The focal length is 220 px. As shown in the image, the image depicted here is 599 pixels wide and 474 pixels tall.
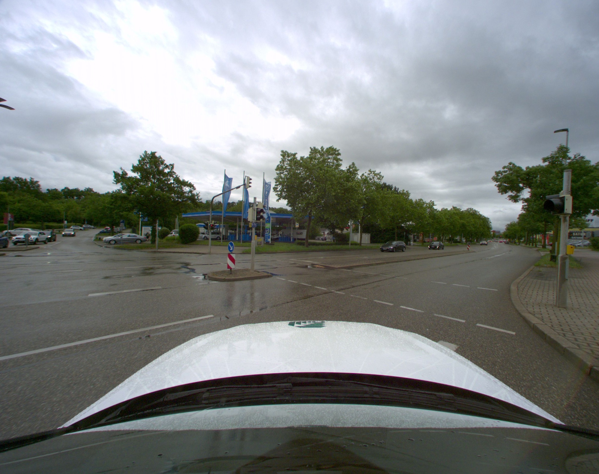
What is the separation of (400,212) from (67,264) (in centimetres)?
4970

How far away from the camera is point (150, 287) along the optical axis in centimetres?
643

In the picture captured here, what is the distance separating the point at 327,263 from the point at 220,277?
261 inches

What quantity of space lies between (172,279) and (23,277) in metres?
4.85

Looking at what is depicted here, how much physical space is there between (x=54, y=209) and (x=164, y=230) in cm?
4252

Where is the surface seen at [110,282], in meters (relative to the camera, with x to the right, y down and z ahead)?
(-6.07, 1.43, 7.05)

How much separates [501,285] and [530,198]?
1317 centimetres

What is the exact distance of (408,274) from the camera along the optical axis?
32.1 ft

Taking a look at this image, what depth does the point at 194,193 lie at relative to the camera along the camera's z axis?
27337 mm

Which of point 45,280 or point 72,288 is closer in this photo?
point 72,288

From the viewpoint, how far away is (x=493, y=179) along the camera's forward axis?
23364 millimetres

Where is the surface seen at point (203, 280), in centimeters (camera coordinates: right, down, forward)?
(-356, 156, 798)

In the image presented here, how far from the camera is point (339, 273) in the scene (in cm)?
980

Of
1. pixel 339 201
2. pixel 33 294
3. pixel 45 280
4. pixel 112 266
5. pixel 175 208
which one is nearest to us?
pixel 33 294

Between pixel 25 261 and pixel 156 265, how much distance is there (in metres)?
6.92

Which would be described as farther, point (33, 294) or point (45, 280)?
point (45, 280)

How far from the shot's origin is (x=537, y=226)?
4244cm

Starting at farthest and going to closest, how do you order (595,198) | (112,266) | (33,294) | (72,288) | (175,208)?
(175,208) > (595,198) > (112,266) > (72,288) > (33,294)

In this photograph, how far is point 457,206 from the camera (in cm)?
7497

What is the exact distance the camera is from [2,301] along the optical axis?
16.1 feet

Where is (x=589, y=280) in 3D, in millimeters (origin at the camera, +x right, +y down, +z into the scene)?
(10551, 1646, 8273)

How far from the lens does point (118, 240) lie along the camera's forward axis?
3294 centimetres

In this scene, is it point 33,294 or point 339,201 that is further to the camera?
point 339,201
